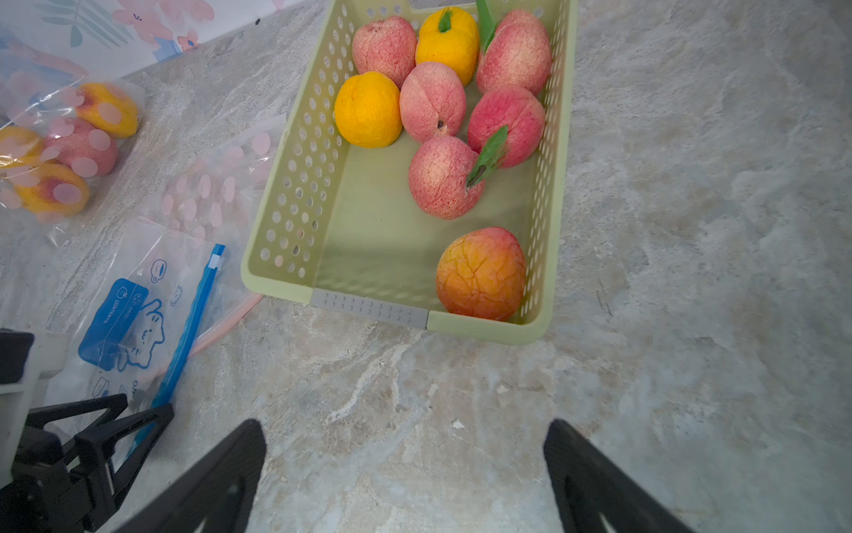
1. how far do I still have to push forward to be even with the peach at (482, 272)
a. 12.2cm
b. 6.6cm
a
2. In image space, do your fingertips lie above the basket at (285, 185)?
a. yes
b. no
b
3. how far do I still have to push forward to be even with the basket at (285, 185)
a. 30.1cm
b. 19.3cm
b
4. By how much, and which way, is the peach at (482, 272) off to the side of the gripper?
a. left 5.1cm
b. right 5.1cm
b
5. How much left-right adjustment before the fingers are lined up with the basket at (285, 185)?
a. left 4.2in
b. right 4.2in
a
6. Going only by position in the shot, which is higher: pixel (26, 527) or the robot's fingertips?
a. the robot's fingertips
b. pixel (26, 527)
a
